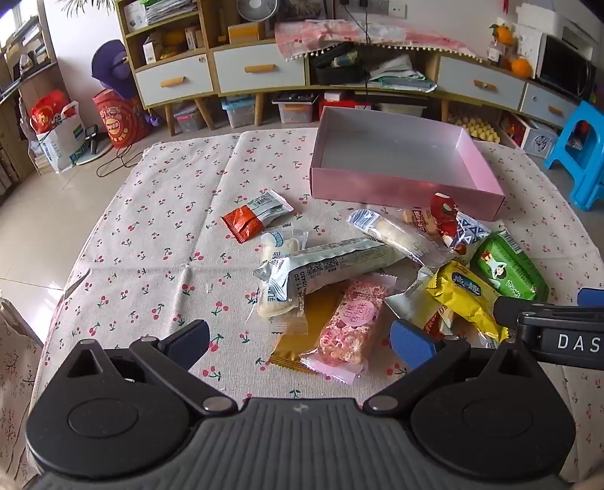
If you measured from the camera, would the long silver-blue packet seen at (x=328, y=270) or the surface at (x=308, y=214) be closer? the long silver-blue packet seen at (x=328, y=270)
Which one is more in the foreground, the pink packet seen at (x=350, y=323) or the small red packet seen at (x=243, y=224)? the pink packet
Give an estimate of the distance between the pink packet seen at (x=350, y=323) and the cherry-print cloth seen at (x=158, y=241). Report lengths in cm. Roughly is fine. 25 cm
Is the cherry-print cloth seen at (x=158, y=241) at less than 20 cm from the camera? no
Estimate how far from the lens the empty pink box seen at (x=399, y=188) is. Report lengths in cm. Roughly is fine. 31 cm
Give me the range from the camera to the surface at (x=398, y=229). Report lengths in cm. Roughly is fine. 26 cm
The surface at (x=323, y=393) from the long silver-blue packet seen at (x=328, y=270), distance in cm? Roughly is fine. 10 cm
